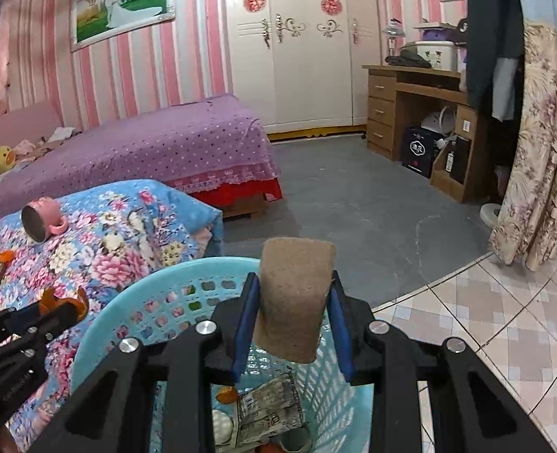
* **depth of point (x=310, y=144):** 2.3m
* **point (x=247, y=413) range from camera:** 0.3m
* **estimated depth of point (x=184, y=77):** 2.4m
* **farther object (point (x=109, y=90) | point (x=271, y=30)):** point (x=109, y=90)
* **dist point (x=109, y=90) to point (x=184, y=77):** 0.9m
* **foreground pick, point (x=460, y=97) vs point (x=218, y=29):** point (x=460, y=97)
